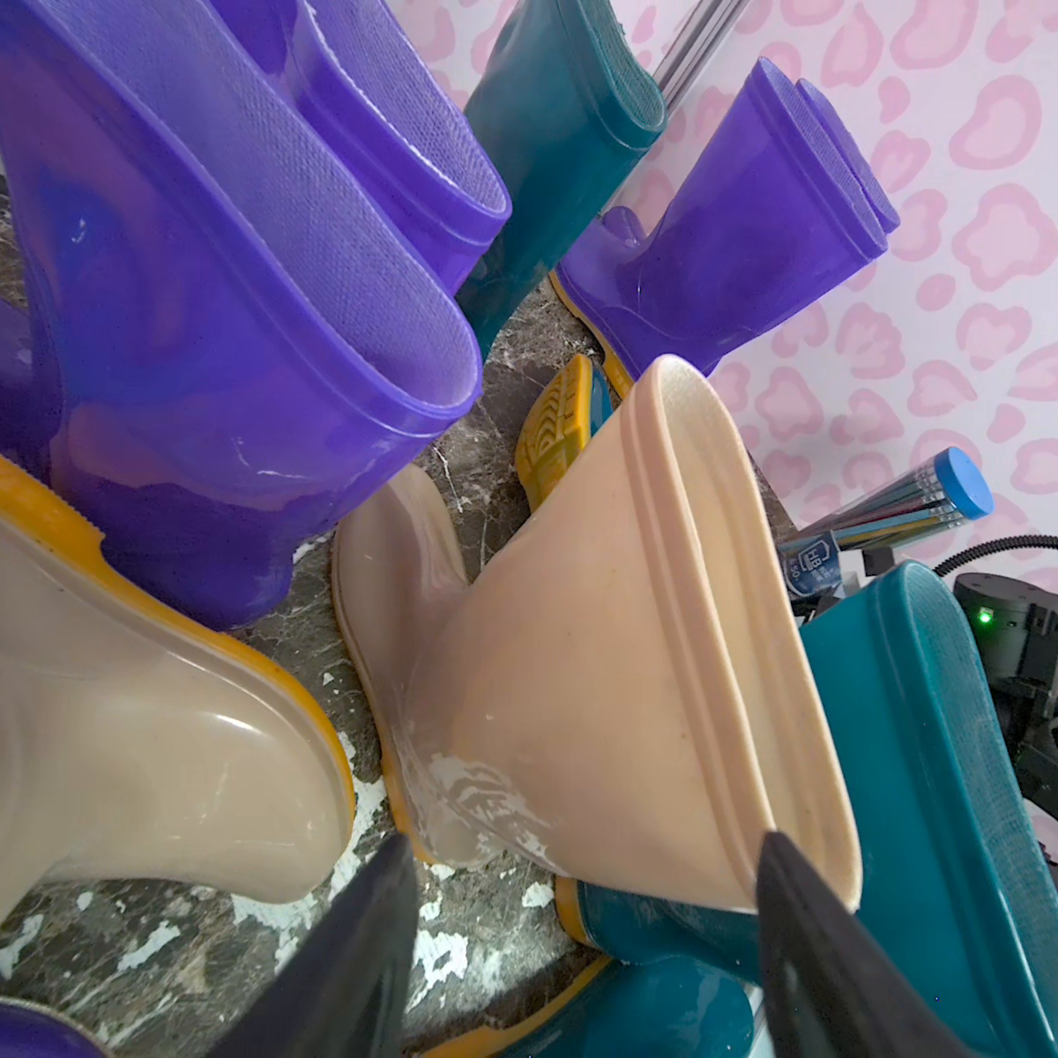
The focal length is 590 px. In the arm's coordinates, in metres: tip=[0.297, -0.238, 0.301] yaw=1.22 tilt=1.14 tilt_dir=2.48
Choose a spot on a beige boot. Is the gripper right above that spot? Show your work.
Beige boot: pixel (600, 721)
Spot straight below the gripper: (264, 911)
Offset right in the picture ≈ 0.055 m
Offset up in the picture ≈ 0.047 m
Picture right, in the arm's axes = (cos(yaw), sin(yaw)) = (cos(1.22), sin(1.22)) = (0.344, 0.939)
Picture up, in the arm's axes = (-sin(yaw), cos(yaw)) = (-0.939, 0.344)
Move = offset right × picture right + offset up × picture up = 0.055 × (0.344, 0.939) + 0.047 × (-0.939, 0.344) = (-0.025, 0.068) m
Target = tip + move = (0.297, -0.238) + (-0.025, 0.068) = (0.272, -0.170) m
Distance to move = √((-0.025)² + 0.068²) = 0.072 m
Lined up (within 0.02 m)? 0.072 ≥ 0.02, so no
